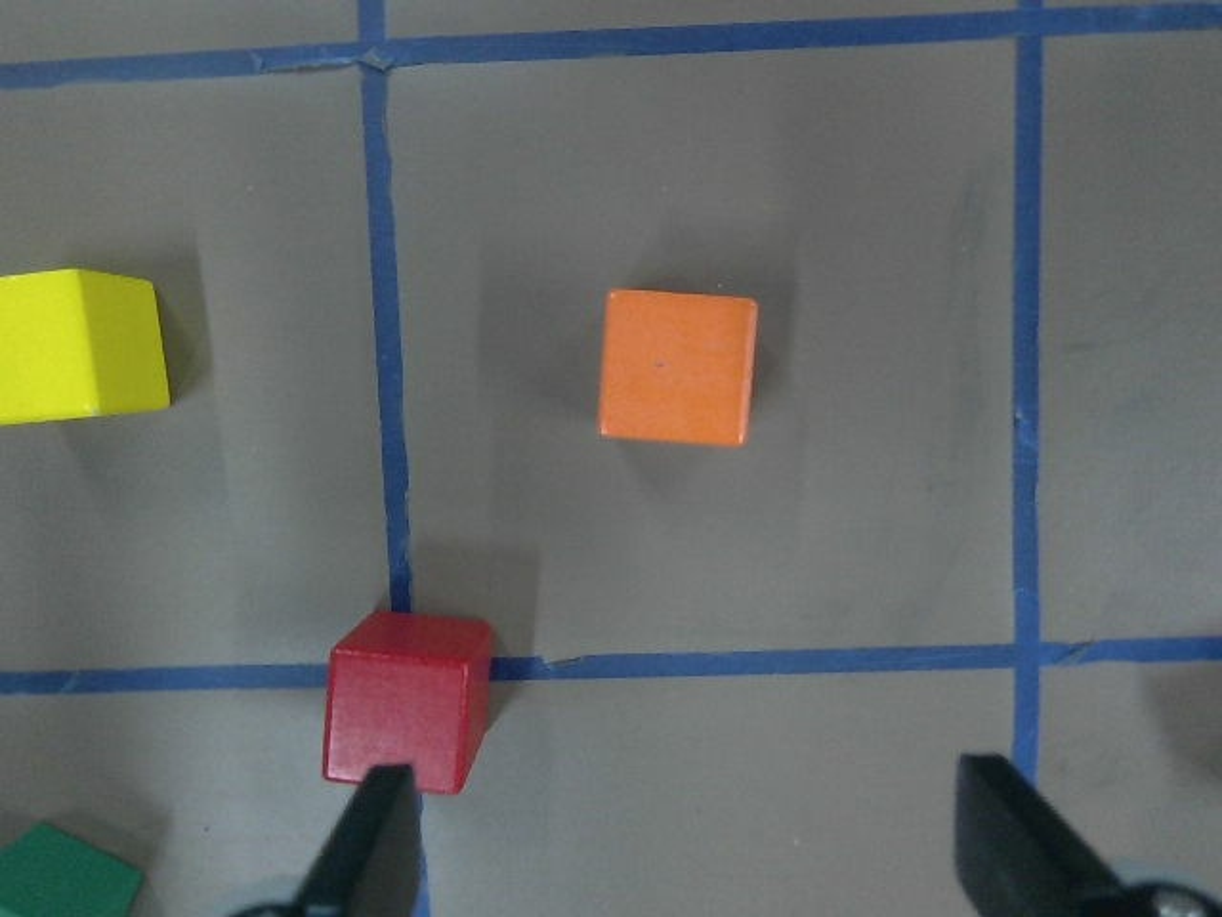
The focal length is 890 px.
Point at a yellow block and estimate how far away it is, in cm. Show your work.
Location: (83, 354)
Edge pixels: (71, 270), (85, 415)
Apparent span = sqrt((85 - 71)**2 + (415 - 270)**2) = 146 px
Physical span ~ 4.8 cm
Distance = focal length * physical span / apparent span = 890 * 4.8 / 146 = 29.3 cm
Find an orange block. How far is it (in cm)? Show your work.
Location: (676, 348)
Edge pixels: (604, 362), (750, 373)
Apparent span = sqrt((750 - 604)**2 + (373 - 362)**2) = 146 px
Physical span ~ 4.8 cm
Distance = focal length * physical span / apparent span = 890 * 4.8 / 146 = 29.3 cm
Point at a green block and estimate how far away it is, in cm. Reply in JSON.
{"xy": [52, 877], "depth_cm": 34.6}
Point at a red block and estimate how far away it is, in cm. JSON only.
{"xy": [409, 673], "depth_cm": 30.4}
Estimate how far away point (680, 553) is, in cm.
34.7
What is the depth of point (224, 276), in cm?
33.9
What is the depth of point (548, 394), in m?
0.341
